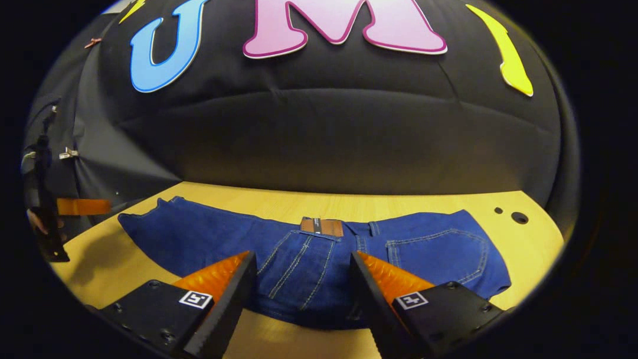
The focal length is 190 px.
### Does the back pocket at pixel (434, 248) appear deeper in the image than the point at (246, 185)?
No

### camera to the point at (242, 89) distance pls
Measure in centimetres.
30.5 centimetres

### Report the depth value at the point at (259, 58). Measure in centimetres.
26.0 centimetres

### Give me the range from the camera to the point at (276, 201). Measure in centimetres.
41.7 centimetres

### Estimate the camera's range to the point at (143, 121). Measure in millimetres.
371 millimetres

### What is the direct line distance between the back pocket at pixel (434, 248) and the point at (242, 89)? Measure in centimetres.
42.7 centimetres

